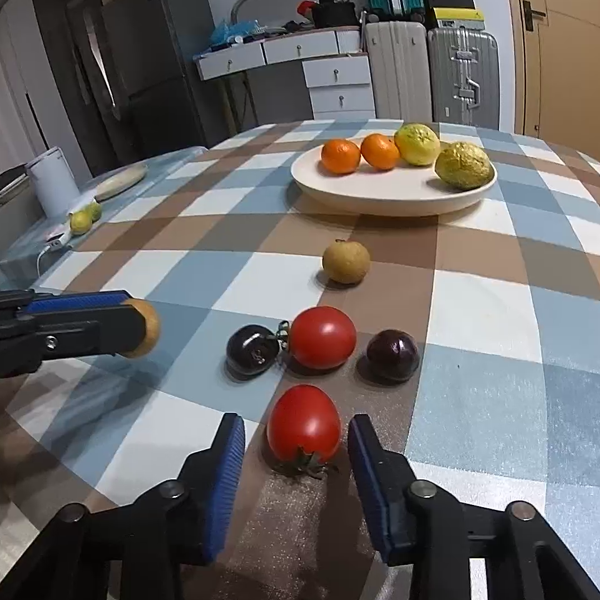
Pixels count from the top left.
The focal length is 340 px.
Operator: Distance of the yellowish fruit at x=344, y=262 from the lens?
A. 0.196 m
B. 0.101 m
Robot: A. 0.196 m
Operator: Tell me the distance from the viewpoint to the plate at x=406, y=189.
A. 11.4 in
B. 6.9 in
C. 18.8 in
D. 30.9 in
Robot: A. 11.4 in
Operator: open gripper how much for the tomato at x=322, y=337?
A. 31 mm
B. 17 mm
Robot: A. 31 mm
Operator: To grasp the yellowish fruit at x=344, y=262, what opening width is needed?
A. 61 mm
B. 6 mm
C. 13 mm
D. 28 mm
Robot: D. 28 mm
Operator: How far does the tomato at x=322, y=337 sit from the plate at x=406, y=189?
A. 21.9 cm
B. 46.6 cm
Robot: A. 21.9 cm
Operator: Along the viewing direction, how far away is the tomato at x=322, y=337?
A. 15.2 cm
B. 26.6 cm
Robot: A. 15.2 cm
